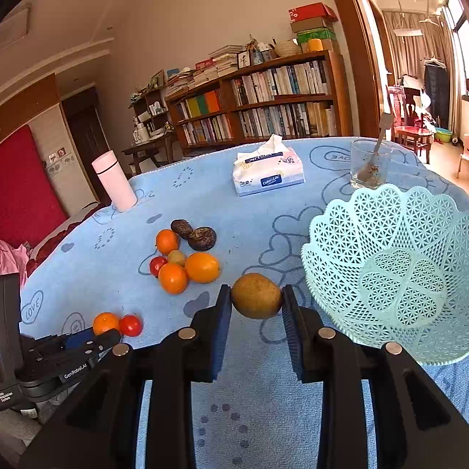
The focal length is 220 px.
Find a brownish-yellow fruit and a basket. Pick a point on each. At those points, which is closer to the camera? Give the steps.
Brownish-yellow fruit: at (257, 296), depth ≈ 11.4 cm
Basket: at (438, 224), depth ≈ 19.9 cm
Compare the depths: 11.4 < 19.9
Answer: brownish-yellow fruit
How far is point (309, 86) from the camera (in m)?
1.043
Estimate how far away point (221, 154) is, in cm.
54.0
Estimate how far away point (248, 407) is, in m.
0.141
